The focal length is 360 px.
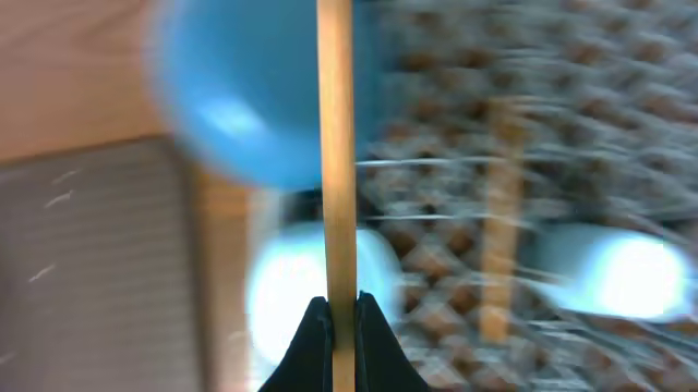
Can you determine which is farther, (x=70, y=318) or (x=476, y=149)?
(x=70, y=318)

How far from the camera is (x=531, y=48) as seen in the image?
1.149ft

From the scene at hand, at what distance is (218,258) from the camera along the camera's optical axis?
0.37 m

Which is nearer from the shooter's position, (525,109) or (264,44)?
(264,44)

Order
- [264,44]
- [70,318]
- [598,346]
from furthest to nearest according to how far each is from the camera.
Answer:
[70,318] > [598,346] > [264,44]

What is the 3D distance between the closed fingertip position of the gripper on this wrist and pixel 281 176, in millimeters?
173

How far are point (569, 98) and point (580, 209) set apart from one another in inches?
4.25

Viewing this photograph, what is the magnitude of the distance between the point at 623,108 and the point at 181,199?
17.84 inches

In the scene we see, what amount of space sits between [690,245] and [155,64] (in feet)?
1.88

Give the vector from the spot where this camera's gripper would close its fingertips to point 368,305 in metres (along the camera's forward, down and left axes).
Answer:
(-0.005, -0.006, -0.006)

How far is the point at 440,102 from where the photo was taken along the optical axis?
14.11 inches

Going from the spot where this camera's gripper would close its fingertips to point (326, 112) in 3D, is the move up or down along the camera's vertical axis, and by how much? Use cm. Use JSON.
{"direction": "up", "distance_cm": 5.3}

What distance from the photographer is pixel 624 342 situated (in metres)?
0.31

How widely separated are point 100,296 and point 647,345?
1.751ft

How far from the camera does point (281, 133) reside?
233 millimetres

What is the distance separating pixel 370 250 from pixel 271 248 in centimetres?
7.8

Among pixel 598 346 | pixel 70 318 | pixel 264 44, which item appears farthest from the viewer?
pixel 70 318

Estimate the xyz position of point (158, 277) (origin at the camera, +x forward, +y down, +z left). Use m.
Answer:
(0.375, 0.088, 0.199)

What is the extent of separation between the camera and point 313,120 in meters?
0.24

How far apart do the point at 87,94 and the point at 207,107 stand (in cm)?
30.8

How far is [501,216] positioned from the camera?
13.19 inches

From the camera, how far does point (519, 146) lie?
0.34 m

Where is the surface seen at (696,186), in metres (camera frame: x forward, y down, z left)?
(0.315, -0.007, -0.315)

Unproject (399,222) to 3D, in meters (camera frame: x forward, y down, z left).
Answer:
(0.346, 0.028, -0.053)

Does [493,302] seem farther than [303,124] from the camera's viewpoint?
Yes

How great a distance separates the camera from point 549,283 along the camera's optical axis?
0.30 meters

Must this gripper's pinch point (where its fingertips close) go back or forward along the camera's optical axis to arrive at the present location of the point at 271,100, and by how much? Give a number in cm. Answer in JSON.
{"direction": "forward", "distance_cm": 13.4}
